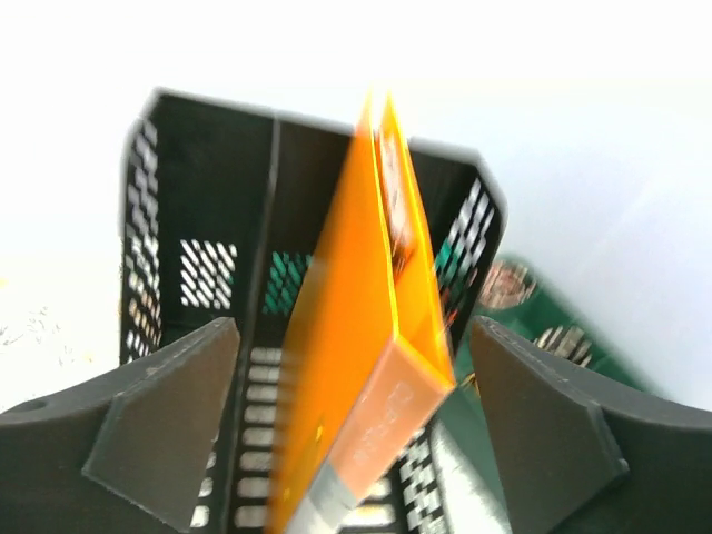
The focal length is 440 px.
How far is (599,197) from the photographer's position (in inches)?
21.45

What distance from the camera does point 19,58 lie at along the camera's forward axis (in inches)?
16.44

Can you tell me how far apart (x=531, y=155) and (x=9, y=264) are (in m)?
0.665

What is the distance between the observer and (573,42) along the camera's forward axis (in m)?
0.530

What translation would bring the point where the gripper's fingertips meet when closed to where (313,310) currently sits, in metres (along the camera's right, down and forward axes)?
(-0.031, 0.010, 0.180)

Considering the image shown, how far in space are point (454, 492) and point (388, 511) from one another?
7.6 cm

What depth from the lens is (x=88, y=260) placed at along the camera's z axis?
0.518 m

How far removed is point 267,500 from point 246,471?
0.033 m

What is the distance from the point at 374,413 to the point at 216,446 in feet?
0.971

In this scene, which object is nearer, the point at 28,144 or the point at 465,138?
the point at 28,144

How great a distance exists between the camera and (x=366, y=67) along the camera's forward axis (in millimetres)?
638

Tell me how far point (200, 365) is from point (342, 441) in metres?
0.078

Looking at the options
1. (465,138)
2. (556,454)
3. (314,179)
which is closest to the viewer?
(556,454)

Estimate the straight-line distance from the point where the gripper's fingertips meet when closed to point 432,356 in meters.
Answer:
0.029

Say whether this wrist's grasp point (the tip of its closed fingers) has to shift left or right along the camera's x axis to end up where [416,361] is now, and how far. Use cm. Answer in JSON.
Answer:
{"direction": "right", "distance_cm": 1.9}

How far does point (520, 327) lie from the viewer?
0.622 meters

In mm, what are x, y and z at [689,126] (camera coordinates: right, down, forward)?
(351, -154, 455)

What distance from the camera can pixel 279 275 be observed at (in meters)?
0.425

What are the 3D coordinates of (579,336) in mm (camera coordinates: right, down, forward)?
(283, 82, 553)

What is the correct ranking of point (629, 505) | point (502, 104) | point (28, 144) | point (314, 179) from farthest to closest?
point (502, 104), point (28, 144), point (314, 179), point (629, 505)

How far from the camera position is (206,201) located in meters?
0.361

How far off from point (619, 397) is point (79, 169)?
59.9 cm

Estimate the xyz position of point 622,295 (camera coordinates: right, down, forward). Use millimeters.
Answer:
(336, 30, 547)

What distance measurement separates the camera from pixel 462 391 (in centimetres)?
43.8

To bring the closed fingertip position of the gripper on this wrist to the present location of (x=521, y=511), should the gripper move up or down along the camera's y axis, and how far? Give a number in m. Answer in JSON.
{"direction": "down", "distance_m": 0.039}

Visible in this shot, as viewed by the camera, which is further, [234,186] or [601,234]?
[601,234]

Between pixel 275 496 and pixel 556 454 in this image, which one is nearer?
pixel 556 454
